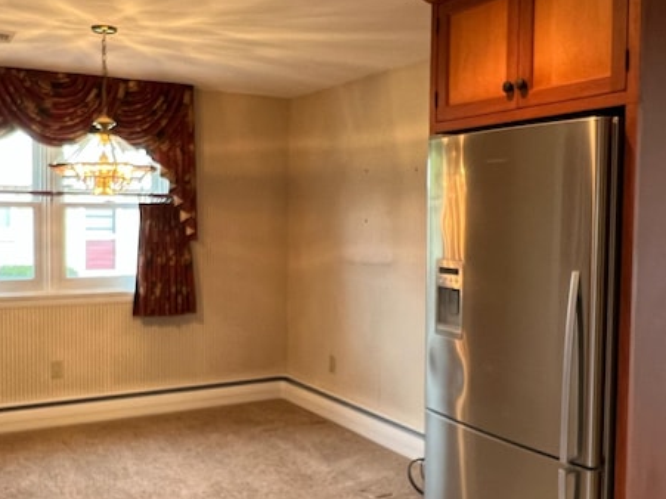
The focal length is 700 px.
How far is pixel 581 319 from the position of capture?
6.92 ft

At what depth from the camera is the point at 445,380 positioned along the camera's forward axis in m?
2.61

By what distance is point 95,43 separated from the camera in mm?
3582

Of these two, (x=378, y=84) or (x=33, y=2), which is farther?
(x=378, y=84)

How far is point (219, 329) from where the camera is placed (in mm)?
5151

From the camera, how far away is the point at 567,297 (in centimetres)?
215

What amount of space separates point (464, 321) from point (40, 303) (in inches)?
121

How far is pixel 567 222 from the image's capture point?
2.15m

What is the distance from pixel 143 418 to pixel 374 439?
160cm

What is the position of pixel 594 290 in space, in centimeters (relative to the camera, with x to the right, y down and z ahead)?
(76, 12, 209)

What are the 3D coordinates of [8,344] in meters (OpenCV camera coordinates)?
(-2.08, 0.61, 4.41)

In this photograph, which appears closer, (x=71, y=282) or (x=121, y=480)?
(x=121, y=480)

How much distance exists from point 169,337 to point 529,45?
11.3ft

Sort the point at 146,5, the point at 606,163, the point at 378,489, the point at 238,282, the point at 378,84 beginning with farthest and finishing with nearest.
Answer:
the point at 238,282 > the point at 378,84 > the point at 378,489 > the point at 146,5 > the point at 606,163

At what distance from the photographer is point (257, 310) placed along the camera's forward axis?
5.31 meters

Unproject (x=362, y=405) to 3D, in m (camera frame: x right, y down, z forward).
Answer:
(0.19, 1.01, 4.60)

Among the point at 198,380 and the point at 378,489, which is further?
the point at 198,380

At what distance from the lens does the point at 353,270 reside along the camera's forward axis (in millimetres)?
4671

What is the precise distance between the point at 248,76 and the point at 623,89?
111 inches

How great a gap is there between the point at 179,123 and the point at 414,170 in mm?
1729

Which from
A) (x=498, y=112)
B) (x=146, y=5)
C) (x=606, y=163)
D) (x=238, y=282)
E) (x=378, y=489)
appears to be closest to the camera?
(x=606, y=163)

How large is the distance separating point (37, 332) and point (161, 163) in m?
1.38

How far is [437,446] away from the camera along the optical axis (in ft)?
8.77
